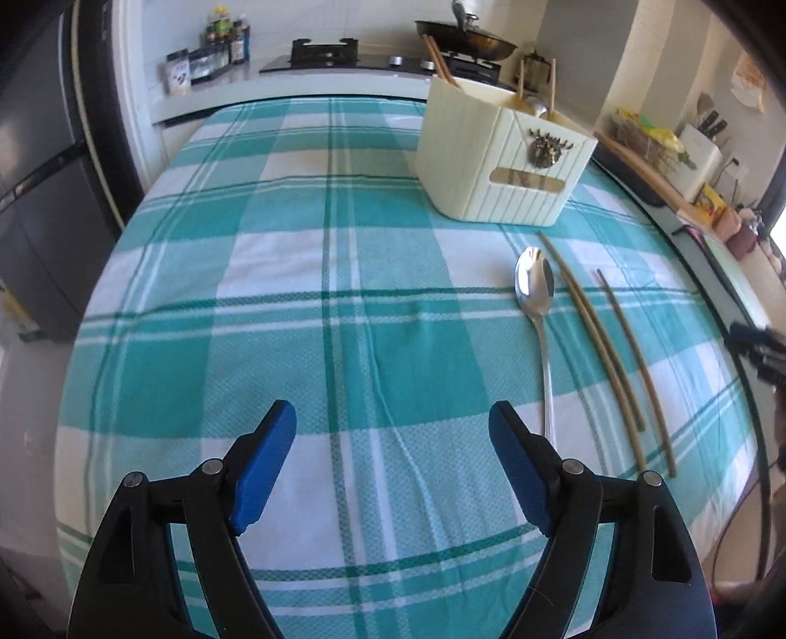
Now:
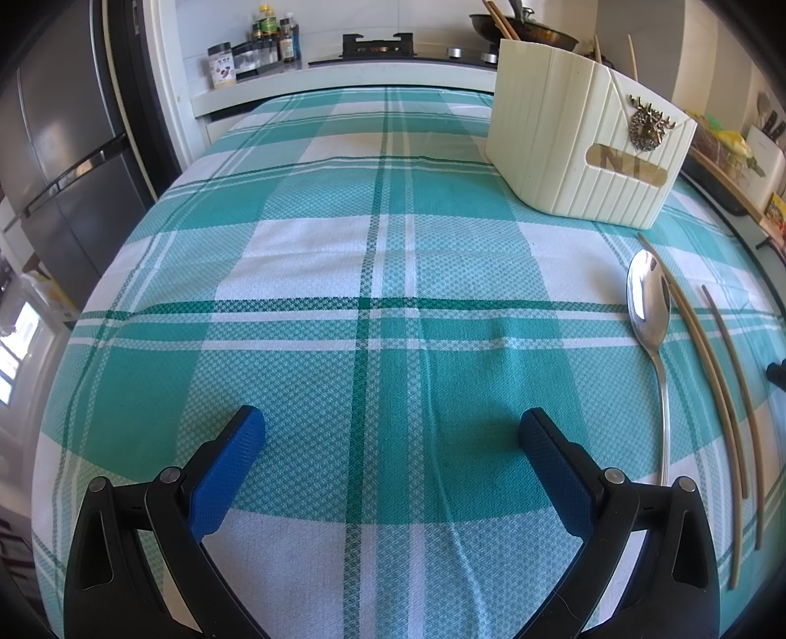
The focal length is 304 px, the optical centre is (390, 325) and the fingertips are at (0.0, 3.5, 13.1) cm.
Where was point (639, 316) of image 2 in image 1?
[525, 294]
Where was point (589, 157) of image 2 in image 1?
[493, 177]
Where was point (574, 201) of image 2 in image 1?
[480, 210]
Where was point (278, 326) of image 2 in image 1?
[267, 314]
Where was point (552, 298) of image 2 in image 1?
[455, 285]
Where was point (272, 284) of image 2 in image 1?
[259, 285]
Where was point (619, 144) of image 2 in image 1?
[519, 165]
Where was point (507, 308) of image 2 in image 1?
[421, 294]
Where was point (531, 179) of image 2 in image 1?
[446, 195]
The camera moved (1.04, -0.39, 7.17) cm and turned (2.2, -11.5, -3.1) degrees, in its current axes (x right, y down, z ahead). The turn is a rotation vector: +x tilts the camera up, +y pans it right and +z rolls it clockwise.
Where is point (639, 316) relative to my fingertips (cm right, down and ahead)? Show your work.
In image 1: (525, 294)
Lens distortion: too large to triangulate
Depth ≈ 13.1 cm
Right of the camera ≈ 14.3 cm
Down from the camera ≈ -0.5 cm
Offset = (right, down, depth) − fingertips = (14.3, -0.5, 13.1) − (0.0, 3.5, 13.1) = (14.3, -4.0, 0.0) cm
Between the fingers? no
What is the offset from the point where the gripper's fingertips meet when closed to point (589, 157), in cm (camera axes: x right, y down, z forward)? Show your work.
In image 1: (493, 177)
Lens distortion: too large to triangulate
Depth ≈ 15.2 cm
Right of the camera ≈ 13.7 cm
Down from the camera ≈ -11.6 cm
Offset = (right, down, depth) − fingertips = (13.7, -11.6, 15.2) − (0.0, 3.5, 13.1) = (13.7, -15.1, 2.1) cm
Between the fingers? no
